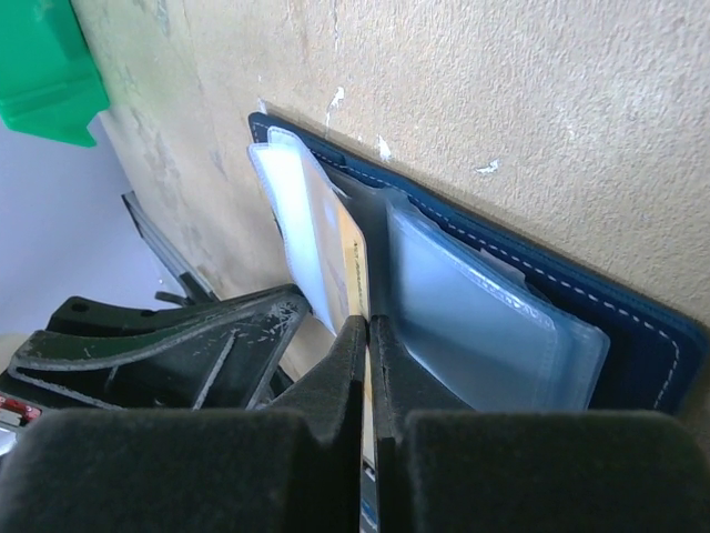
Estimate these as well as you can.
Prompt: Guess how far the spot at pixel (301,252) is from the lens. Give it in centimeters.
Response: 19.3 centimeters

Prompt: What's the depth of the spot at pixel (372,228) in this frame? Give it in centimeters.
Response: 13.9 centimeters

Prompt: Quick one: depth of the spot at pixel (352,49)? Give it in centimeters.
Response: 12.3 centimeters

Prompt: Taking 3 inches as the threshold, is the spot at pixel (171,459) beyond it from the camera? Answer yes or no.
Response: no

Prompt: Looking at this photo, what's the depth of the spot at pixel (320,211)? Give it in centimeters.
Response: 15.7 centimeters

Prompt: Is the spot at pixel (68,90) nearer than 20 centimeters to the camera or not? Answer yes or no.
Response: no

